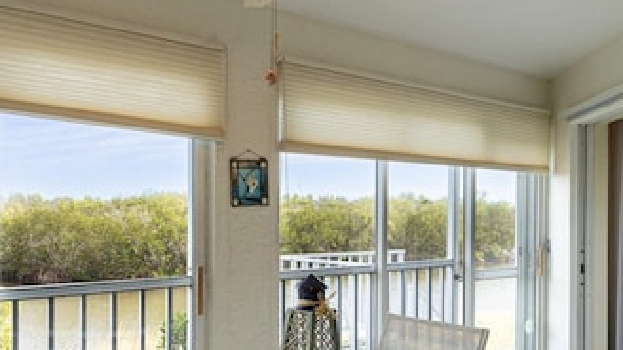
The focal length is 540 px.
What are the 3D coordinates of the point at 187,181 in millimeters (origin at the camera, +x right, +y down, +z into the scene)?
(-619, 34, 2572)

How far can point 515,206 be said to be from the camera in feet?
14.6

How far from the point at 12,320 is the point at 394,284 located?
2495mm

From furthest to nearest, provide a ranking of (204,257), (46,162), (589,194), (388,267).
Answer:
1. (589,194)
2. (388,267)
3. (204,257)
4. (46,162)

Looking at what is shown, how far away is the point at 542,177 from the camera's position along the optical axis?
4.42m

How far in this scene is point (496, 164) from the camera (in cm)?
398

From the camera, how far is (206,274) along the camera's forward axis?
2526 mm

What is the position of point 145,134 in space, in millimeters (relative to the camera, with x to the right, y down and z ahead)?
(-781, -190, 2429)

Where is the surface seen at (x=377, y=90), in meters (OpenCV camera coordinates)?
(0.36, -0.48, 3.29)

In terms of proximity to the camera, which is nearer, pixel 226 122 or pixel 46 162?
pixel 46 162

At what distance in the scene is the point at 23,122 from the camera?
2.06m

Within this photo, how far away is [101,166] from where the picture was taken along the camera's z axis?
2.30m

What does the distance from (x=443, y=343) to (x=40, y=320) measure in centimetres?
170

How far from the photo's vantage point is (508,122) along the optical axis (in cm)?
409

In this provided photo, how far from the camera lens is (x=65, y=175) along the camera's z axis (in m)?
2.18

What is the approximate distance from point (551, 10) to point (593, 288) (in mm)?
2044

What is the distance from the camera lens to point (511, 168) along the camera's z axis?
409 centimetres

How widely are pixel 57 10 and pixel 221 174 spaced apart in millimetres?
1007

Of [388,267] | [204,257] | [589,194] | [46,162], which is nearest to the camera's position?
[46,162]

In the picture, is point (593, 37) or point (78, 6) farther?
point (593, 37)

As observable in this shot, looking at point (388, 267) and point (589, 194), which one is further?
point (589, 194)

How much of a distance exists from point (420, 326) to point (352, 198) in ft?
3.72

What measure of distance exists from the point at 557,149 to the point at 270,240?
2.59m
